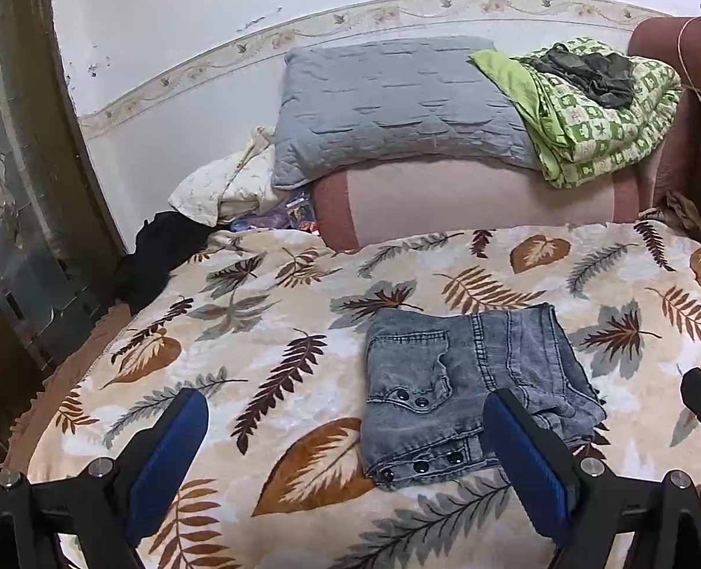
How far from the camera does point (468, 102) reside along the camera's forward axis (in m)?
0.659

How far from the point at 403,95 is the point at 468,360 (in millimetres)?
595

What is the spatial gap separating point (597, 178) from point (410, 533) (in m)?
0.789

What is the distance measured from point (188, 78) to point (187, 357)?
0.921 metres

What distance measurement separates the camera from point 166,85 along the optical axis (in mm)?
952

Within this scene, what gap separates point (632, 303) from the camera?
43.6 centimetres

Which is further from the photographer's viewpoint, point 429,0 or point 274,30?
point 274,30

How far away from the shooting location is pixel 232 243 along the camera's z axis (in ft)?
2.763

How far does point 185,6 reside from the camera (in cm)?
80.1

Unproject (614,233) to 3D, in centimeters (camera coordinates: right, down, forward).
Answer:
(58.4, -11.6, 63.0)

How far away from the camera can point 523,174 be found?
0.689m

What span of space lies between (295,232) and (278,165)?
16.5 cm

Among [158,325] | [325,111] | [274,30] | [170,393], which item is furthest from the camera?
[274,30]

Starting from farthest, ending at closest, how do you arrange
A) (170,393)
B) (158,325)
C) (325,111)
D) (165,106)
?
(165,106), (325,111), (158,325), (170,393)

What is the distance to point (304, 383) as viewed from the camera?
0.464 metres

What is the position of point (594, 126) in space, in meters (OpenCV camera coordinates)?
(0.473, -0.307, 0.525)

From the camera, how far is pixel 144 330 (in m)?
0.649

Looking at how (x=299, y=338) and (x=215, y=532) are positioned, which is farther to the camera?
(x=299, y=338)

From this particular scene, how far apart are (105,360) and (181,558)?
17.53 inches

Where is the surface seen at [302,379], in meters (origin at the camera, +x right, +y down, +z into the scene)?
(-0.065, 0.129, 0.471)

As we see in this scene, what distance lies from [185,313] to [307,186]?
41.2cm

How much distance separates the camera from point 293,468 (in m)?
0.347

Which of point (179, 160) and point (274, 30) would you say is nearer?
point (274, 30)
